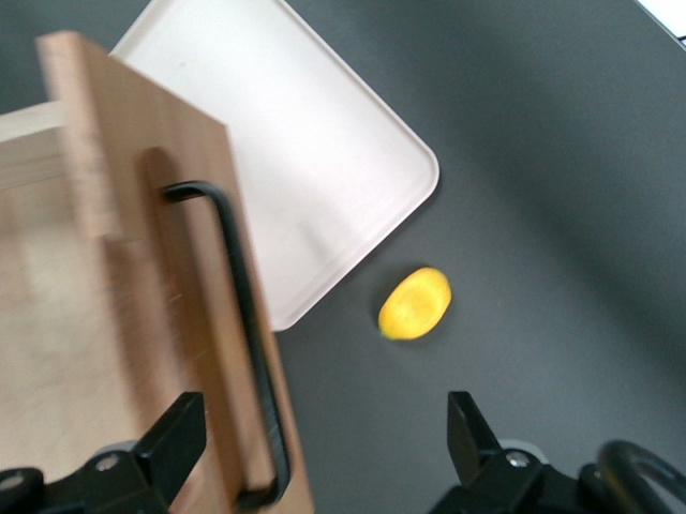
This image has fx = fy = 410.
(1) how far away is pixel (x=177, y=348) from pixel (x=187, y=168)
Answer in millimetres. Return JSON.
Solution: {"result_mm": 107}
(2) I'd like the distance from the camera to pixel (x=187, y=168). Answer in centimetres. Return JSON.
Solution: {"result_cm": 24.1}
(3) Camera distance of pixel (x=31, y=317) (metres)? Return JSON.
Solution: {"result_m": 0.297}
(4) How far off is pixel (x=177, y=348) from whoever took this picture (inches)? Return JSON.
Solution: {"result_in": 7.6}
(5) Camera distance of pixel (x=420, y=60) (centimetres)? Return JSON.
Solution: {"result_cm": 43.5}
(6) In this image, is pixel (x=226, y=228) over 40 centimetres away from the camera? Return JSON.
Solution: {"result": false}
